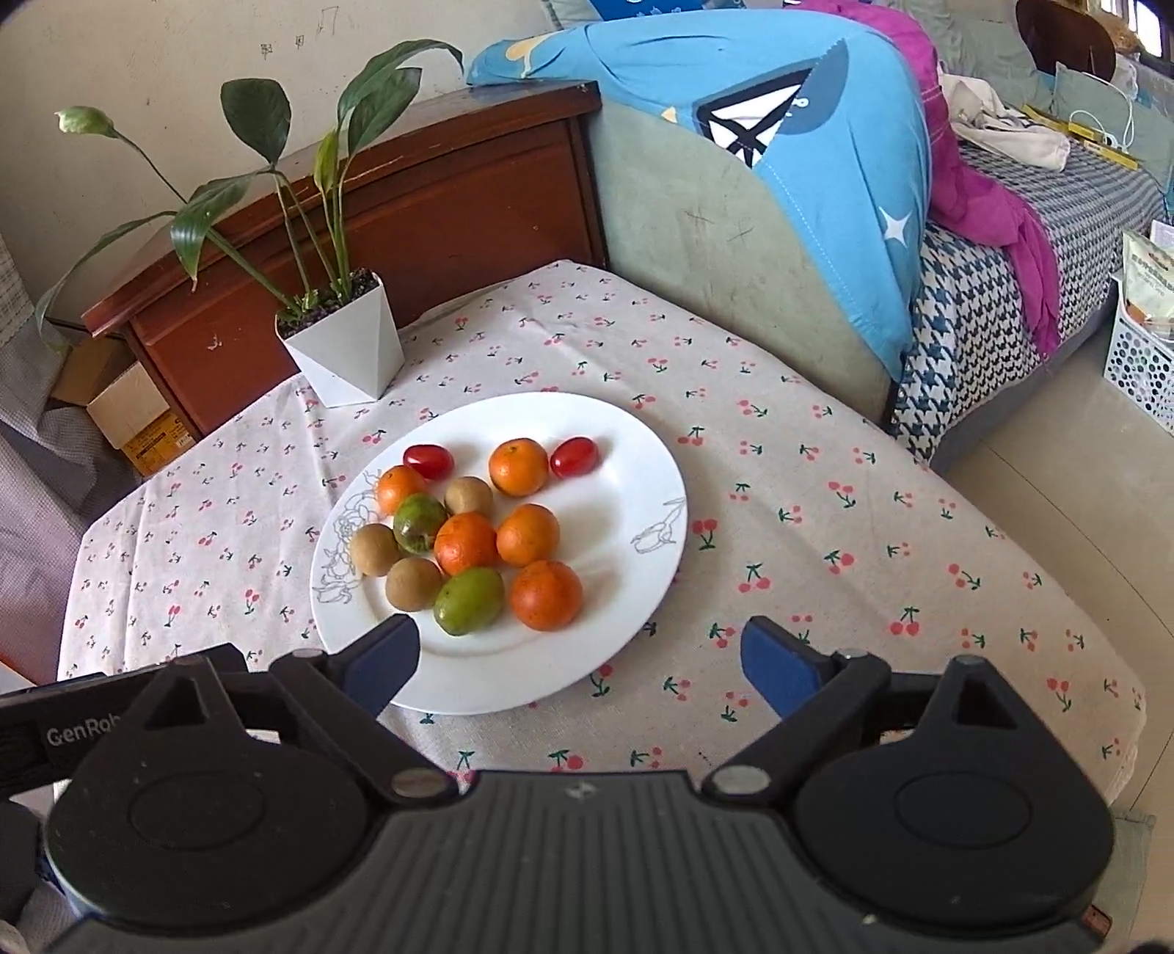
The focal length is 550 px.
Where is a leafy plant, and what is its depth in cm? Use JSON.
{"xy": [360, 117], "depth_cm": 31.8}
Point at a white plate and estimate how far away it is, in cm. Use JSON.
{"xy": [625, 518], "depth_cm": 27.2}
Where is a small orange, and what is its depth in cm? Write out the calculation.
Position in the image: (548, 591)
Endpoints: (516, 616), (577, 575)
Apparent size = √((577 − 516)² + (616 − 575)²) = 73 px
Actual size ≈ 3.2 cm
Distance = focal length × actual size / apparent size = 550 × 3.2 / 73 = 24.1 cm
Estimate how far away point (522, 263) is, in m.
0.502
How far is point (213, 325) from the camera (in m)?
0.381
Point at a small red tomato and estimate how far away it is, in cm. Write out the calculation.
Position in the image: (577, 455)
Endpoints: (551, 469), (596, 446)
Apparent size = √((596 − 551)² + (469 − 446)²) = 51 px
Actual size ≈ 2.7 cm
Distance = focal length × actual size / apparent size = 550 × 2.7 / 51 = 29.1 cm
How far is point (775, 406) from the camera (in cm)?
31.0
